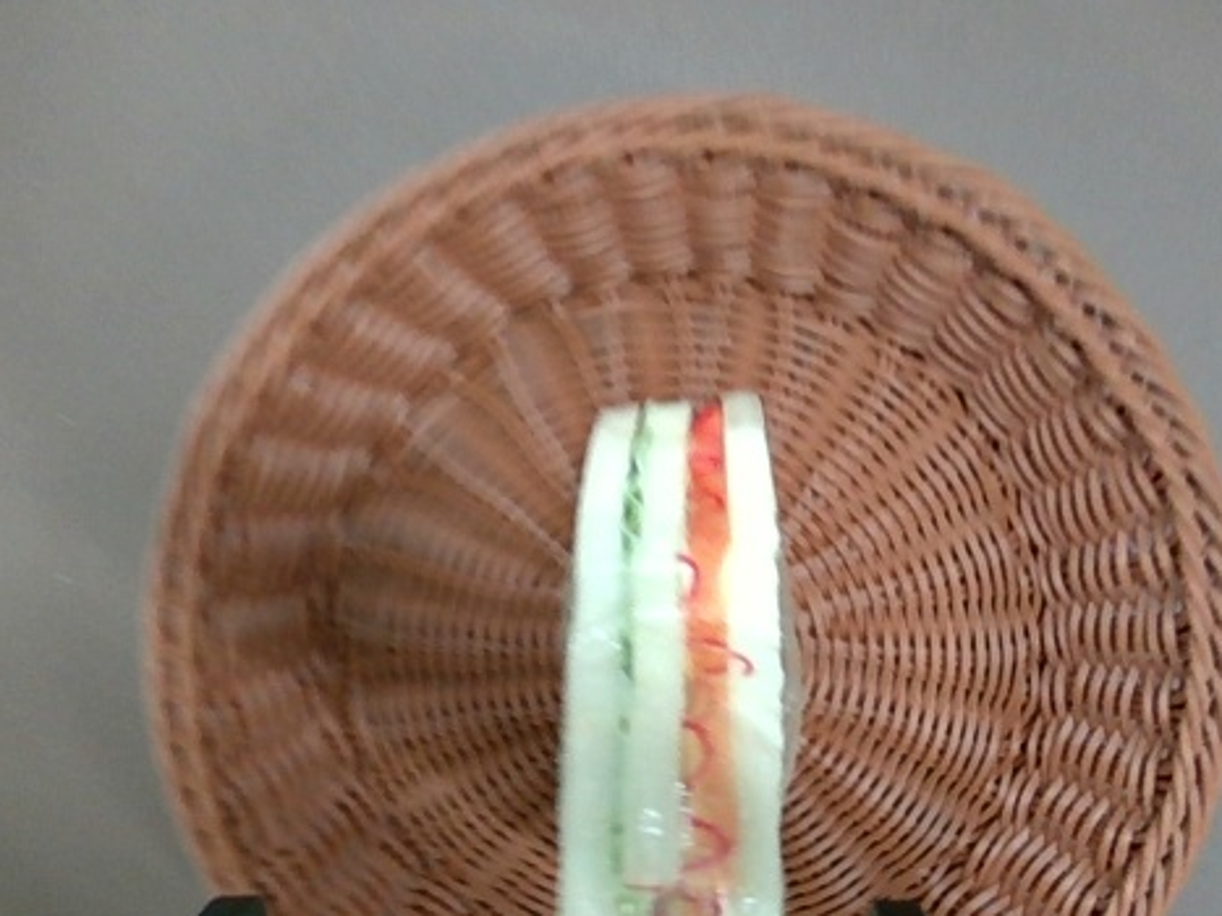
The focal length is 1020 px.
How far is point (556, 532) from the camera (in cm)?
31.5
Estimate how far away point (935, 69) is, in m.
0.31
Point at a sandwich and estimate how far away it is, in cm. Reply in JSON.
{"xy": [676, 697], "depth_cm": 20.9}
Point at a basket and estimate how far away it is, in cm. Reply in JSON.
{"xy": [331, 550], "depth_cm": 30.8}
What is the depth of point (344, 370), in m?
0.28
